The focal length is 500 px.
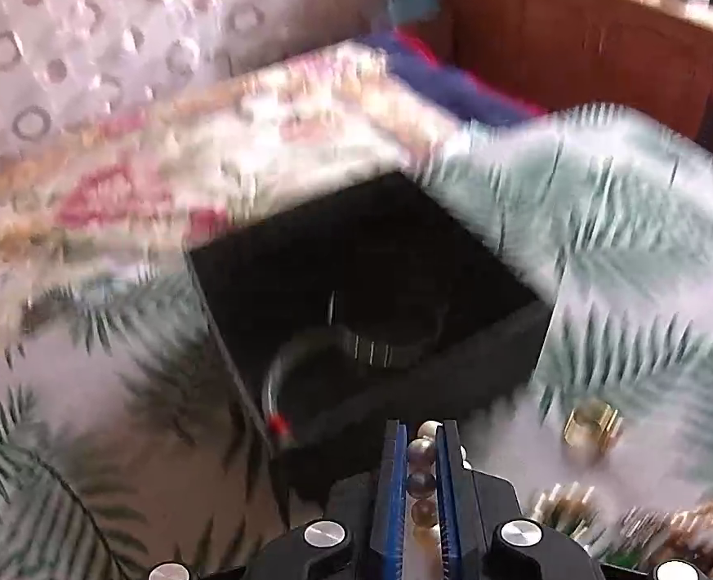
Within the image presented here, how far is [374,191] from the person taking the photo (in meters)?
0.279

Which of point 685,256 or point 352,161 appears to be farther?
point 352,161

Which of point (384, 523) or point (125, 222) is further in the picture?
point (125, 222)

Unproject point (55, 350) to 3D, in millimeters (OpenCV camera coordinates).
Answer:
(-201, 37, 289)

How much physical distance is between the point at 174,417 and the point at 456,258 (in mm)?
169

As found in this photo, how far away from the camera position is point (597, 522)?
184 mm

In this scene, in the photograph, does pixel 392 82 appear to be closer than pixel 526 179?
No

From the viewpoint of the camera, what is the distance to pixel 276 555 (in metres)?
0.074

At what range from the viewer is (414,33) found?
1.684 metres

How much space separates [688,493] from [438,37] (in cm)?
188.4

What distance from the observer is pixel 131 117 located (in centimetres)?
122.3

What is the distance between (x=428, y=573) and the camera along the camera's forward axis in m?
0.181

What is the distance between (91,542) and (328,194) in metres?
0.221

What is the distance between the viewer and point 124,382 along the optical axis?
0.266 meters

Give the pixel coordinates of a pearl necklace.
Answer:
(422, 490)

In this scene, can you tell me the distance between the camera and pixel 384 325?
26.7 cm

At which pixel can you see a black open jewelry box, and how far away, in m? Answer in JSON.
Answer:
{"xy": [373, 294], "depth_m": 0.281}

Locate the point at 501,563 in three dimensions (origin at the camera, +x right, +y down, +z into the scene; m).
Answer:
(0.023, 0.045, 0.072)

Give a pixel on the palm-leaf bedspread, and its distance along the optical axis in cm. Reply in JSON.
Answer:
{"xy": [708, 278], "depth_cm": 27.4}

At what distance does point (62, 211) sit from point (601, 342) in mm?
1067
